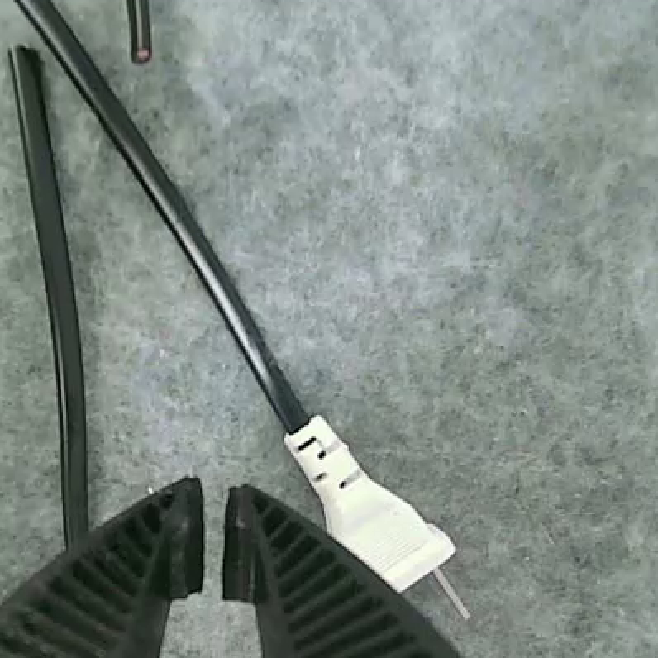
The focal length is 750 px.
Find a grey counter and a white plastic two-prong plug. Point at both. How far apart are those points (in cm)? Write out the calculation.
Grey counter: at (549, 237), depth: about 16.3 cm
White plastic two-prong plug: at (371, 518), depth: about 15.4 cm
Offset across the image: about 7.1 cm
Depth offset = 16.3 - 15.4 = 0.9 cm
Straight-line distance = sqrt(offset across the image^2 + depth offset^2) = sqrt(7.1^2 + 0.9^2) = 7.2 cm
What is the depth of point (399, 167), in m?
0.157
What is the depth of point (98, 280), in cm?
15.1
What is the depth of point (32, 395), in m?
0.153
